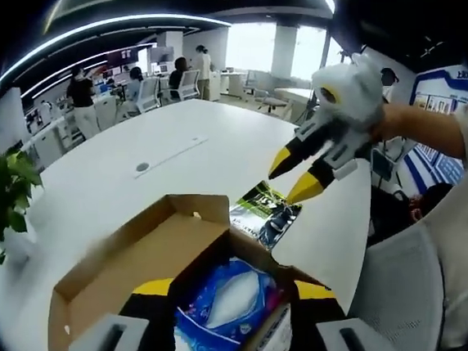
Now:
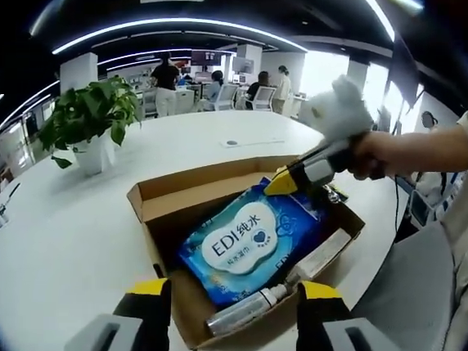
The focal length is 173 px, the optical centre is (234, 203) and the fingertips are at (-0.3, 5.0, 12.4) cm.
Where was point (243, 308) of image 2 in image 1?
out of view
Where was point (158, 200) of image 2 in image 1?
[81, 297]
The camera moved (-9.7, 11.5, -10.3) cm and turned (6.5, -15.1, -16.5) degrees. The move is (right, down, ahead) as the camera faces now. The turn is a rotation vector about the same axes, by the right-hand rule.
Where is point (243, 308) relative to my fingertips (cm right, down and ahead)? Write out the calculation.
Match in image 1: out of view, so can't triangulate
Depth: about 17.8 cm
Right of the camera: about 1.0 cm
Down from the camera: about 12.6 cm
Offset = (right, down, depth) - fingertips = (1.0, 12.6, 17.8) - (-0.3, 5.0, 12.4) = (1.3, 7.6, 5.4) cm
Would closing now pinch that exact spot? no
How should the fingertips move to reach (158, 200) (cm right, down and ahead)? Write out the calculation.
Match in image 1: (81, 297)
Lens distortion: too large to triangulate
Depth: about 30.0 cm
Right of the camera: about -14.3 cm
Down from the camera: about -0.6 cm
Offset = (right, down, depth) - fingertips = (-14.3, -0.6, 30.0) - (-0.3, 5.0, 12.4) = (-14.0, -5.6, 17.6) cm
Would closing now pinch that exact spot? no
